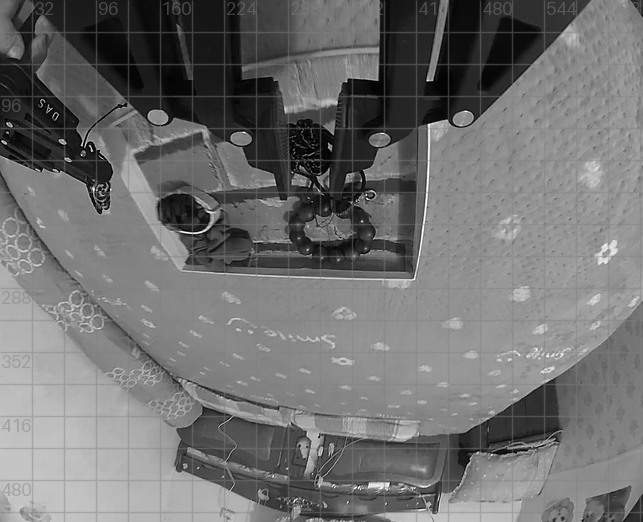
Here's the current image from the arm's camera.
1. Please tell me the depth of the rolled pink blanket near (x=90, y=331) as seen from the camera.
72.8 centimetres
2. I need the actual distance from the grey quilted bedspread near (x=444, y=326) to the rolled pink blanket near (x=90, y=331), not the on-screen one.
113.0 centimetres
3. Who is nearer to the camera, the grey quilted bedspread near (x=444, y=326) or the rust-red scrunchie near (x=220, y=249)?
the rust-red scrunchie
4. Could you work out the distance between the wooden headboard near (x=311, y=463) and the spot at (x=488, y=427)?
105.4 centimetres
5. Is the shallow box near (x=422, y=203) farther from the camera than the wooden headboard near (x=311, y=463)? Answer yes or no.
no
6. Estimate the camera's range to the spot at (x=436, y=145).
21.4 centimetres
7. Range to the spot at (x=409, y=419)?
104.3 centimetres
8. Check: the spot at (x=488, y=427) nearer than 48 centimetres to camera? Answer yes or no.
no
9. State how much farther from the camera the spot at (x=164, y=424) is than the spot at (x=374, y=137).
126.8 centimetres
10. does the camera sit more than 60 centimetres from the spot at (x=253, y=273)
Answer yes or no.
no
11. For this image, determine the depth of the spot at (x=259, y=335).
57.5 centimetres
